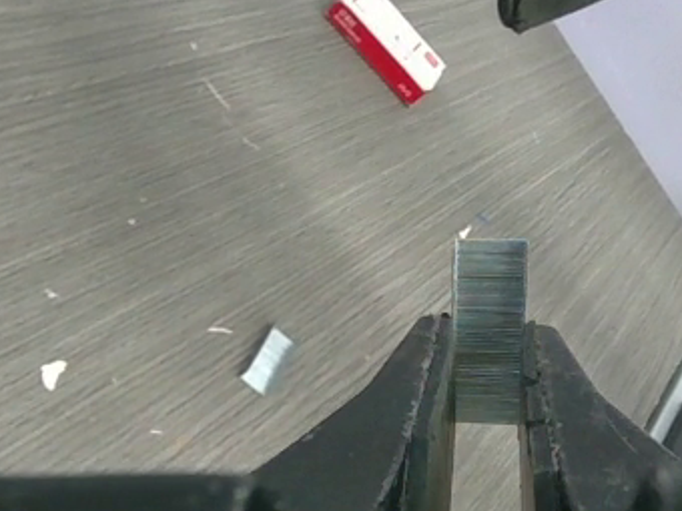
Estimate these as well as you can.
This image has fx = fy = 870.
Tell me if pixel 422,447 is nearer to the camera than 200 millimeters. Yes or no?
Yes
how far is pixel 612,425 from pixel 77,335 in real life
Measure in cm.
23.5 centimeters
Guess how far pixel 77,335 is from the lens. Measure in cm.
Maybe 29.9 centimeters.
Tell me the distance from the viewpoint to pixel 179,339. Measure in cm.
Approximately 32.3 centimeters.
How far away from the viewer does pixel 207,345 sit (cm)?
The depth is 32.9 centimeters.
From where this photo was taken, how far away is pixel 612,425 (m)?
Depth: 0.093 meters.
